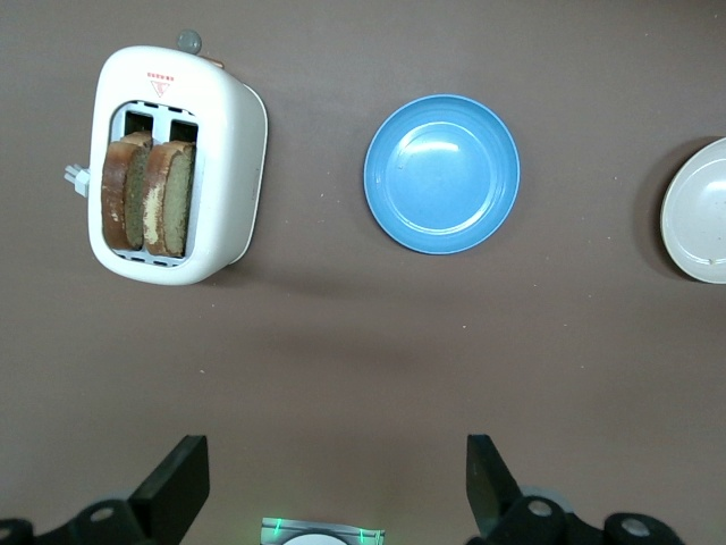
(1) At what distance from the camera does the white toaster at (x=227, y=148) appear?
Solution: 41.4 cm, roughly.
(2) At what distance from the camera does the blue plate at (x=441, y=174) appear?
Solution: 57.2 cm, roughly.
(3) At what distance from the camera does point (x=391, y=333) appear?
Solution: 62.6 cm, roughly.
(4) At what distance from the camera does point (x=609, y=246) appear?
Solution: 61.2 cm, roughly.
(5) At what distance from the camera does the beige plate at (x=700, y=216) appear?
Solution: 60.0 cm, roughly.
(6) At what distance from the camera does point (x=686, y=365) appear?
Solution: 65.6 cm, roughly.
